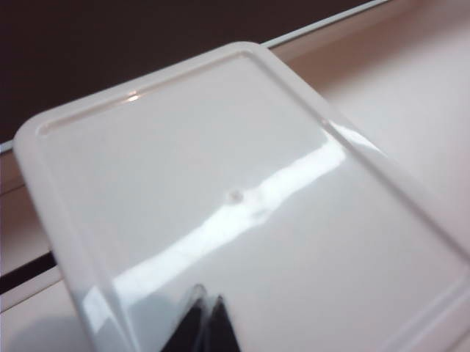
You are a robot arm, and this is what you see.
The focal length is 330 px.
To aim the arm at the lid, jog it 0.4 cm left and 2.0 cm up.
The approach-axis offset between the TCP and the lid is 4.6 cm.
